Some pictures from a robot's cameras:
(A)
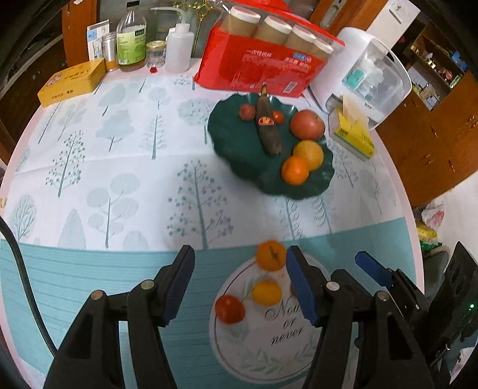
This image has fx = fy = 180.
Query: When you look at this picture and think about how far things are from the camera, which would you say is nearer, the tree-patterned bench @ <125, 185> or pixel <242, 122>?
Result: The tree-patterned bench @ <125, 185>
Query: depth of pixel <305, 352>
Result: 7.5 inches
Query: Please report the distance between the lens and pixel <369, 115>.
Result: 15.5 inches
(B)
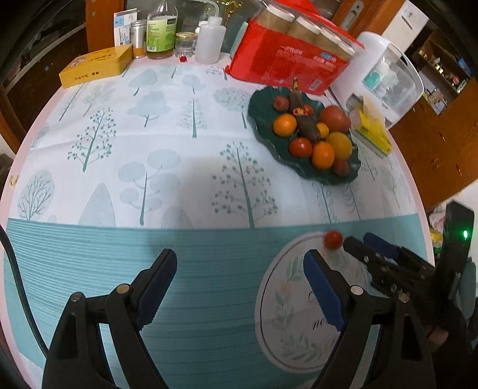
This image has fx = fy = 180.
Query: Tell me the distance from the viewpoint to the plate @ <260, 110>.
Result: 11.5 inches
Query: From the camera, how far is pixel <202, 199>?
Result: 8.4 inches
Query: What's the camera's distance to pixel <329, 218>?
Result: 10.0 inches
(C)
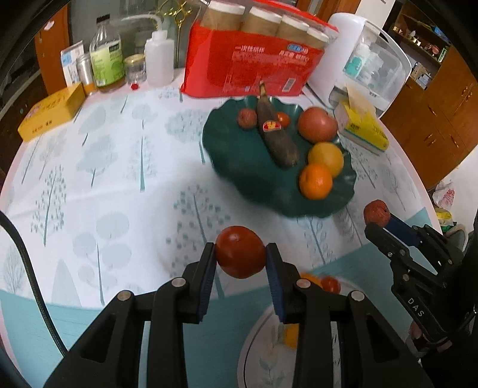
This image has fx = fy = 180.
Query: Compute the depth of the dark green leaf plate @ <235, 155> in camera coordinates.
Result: 9.5 inches
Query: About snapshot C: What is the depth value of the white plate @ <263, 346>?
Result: 5.6 inches
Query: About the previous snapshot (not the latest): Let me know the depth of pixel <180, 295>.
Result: 6.5 inches
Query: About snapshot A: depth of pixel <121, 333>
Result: 5.7 inches
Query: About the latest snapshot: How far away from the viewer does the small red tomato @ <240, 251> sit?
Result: 4.2 inches
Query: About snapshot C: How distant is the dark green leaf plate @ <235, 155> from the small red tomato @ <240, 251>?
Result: 6.4 inches
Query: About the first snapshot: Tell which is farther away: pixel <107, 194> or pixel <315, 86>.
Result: Pixel <315, 86>
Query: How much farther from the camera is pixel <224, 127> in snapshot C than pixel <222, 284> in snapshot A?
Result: 1.9 inches
